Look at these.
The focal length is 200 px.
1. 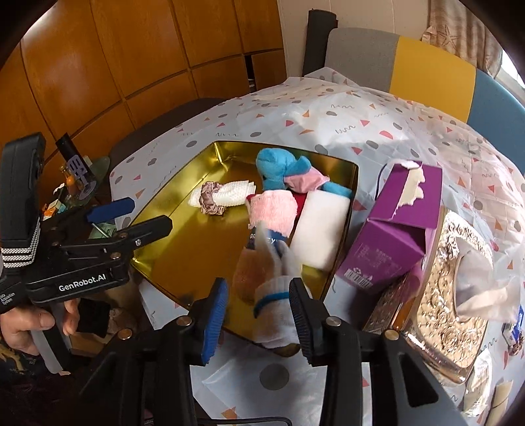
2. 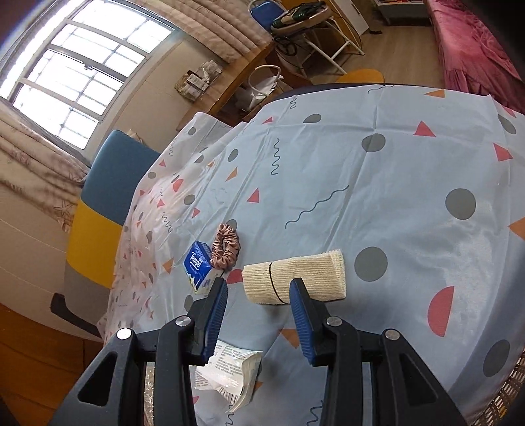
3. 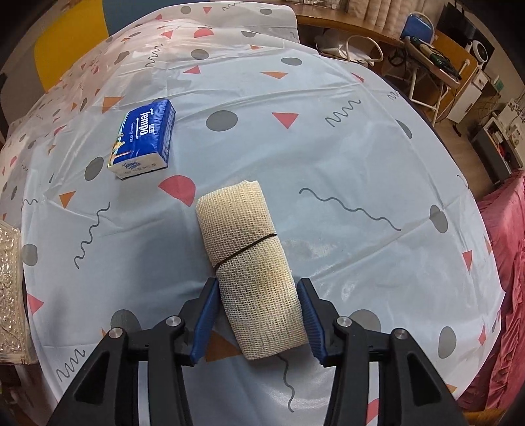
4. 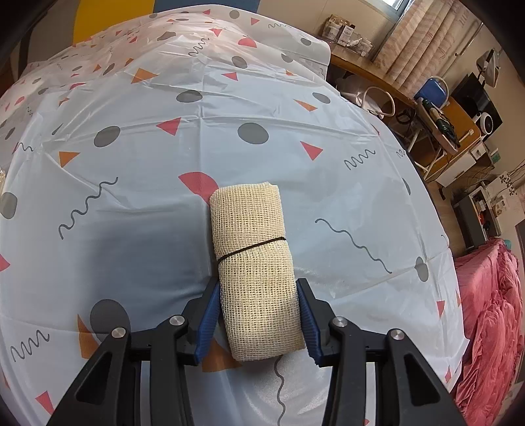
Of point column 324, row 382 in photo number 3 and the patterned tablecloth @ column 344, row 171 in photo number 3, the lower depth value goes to point column 324, row 382 in photo number 3.
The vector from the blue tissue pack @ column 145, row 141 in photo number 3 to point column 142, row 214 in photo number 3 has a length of 6.2 centimetres.
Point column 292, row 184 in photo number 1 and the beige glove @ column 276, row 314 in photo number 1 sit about 19.3 centimetres from each other.
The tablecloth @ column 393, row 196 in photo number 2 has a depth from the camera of 15.7 centimetres.
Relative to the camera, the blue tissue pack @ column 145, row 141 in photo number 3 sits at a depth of 13.6 centimetres.
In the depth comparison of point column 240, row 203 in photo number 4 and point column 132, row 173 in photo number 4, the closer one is point column 240, row 203 in photo number 4.
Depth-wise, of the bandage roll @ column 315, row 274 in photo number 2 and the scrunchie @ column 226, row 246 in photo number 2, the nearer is the bandage roll.
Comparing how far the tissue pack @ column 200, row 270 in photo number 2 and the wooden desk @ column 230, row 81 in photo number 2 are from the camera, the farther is the wooden desk.
